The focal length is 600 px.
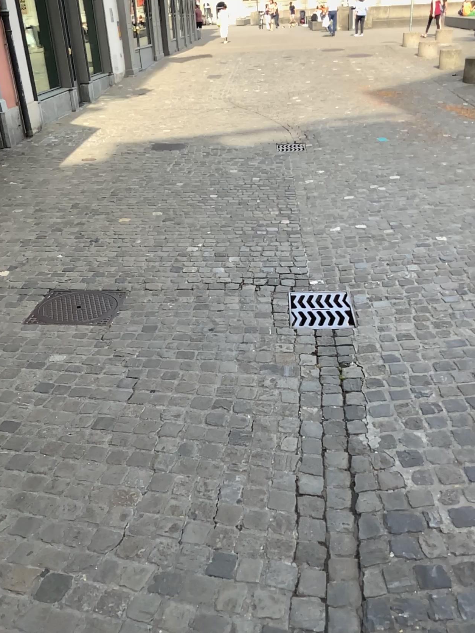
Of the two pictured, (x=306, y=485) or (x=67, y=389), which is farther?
(x=67, y=389)

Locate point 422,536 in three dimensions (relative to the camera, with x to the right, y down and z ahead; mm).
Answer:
(603, 719, 1951)

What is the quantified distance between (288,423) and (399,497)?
0.60 metres

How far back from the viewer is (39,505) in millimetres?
2158

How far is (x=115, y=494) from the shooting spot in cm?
220

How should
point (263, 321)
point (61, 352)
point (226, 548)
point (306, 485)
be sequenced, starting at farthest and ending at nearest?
point (263, 321) → point (61, 352) → point (306, 485) → point (226, 548)

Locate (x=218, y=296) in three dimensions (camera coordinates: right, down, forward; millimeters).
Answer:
(-123, -130, 3801)

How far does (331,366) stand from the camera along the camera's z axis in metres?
2.98

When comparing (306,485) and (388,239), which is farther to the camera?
(388,239)

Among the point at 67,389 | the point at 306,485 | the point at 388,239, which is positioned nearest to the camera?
the point at 306,485

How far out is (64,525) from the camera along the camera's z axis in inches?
81.4

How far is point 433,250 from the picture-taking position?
425cm

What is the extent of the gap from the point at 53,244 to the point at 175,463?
2.86m

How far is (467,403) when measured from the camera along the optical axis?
2588 mm

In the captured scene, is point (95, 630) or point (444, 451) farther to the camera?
point (444, 451)

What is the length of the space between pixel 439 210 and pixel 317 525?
3.59 m

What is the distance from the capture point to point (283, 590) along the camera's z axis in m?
1.81

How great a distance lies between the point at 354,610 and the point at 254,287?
2.41m

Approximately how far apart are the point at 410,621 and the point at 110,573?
0.91 meters

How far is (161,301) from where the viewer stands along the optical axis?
12.3 feet

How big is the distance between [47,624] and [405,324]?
2.33 meters

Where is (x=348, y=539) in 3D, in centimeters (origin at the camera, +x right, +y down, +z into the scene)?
(37, 74, 198)

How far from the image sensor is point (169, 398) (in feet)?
9.12
